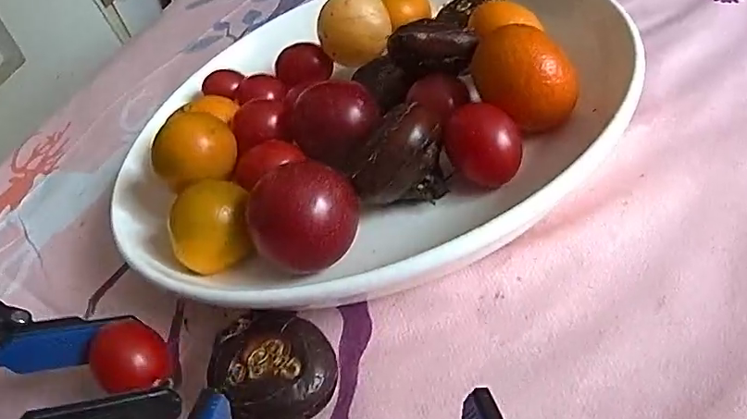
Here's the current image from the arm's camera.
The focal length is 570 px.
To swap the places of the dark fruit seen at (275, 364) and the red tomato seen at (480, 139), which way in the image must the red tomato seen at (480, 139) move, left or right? Left.
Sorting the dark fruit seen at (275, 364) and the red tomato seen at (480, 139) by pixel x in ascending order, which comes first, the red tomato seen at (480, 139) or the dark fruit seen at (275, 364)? The dark fruit.
